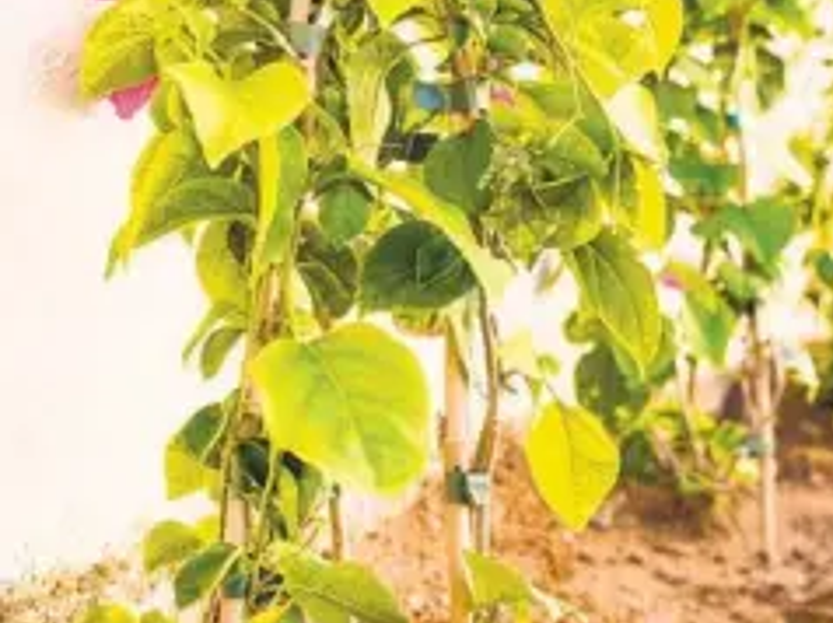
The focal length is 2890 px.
Is the width of the green leaf at (348, 407) above 10 cm?
Answer: no
How far from the camera would you say the bougainvillea plant at (369, 57) is? Use cm. Leave out the unit.
Answer: 148
